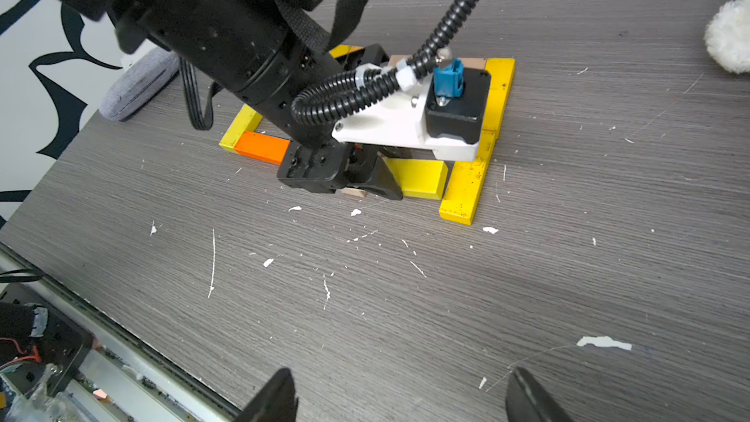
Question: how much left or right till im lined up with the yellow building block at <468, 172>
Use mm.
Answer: Right by 52 millimetres.

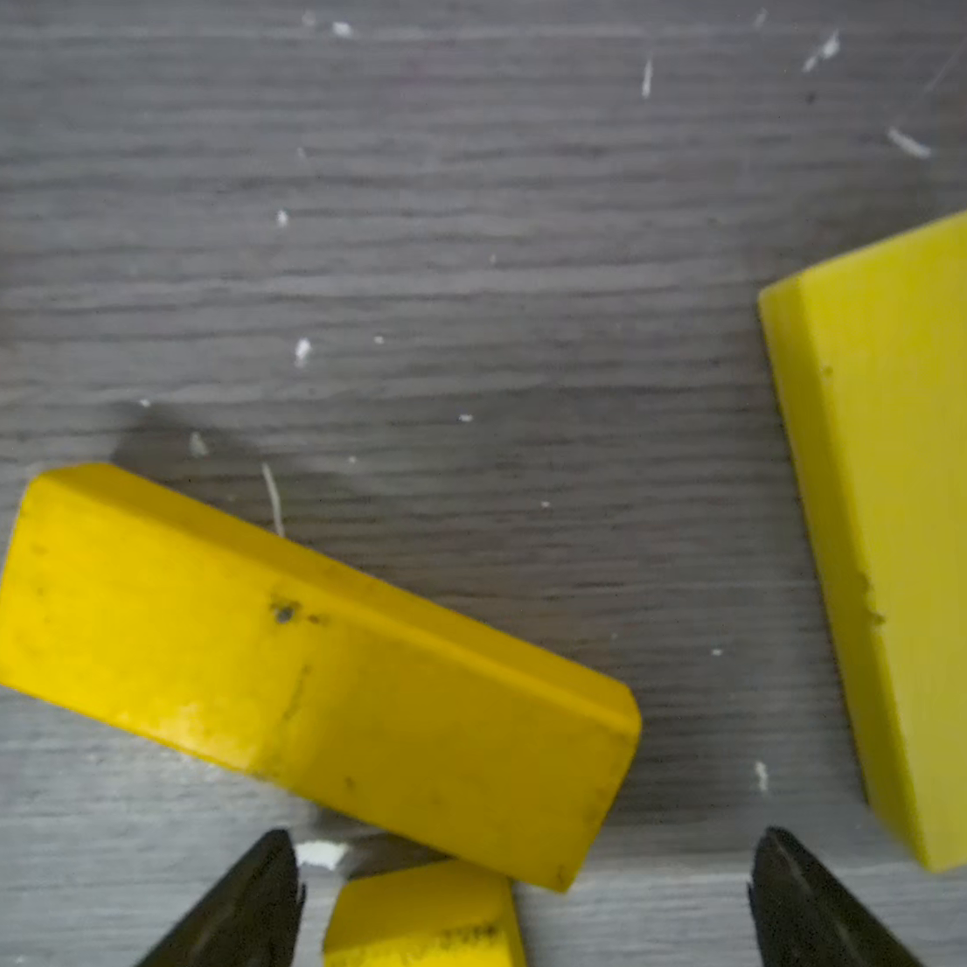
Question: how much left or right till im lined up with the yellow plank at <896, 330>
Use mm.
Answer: Right by 46 millimetres.

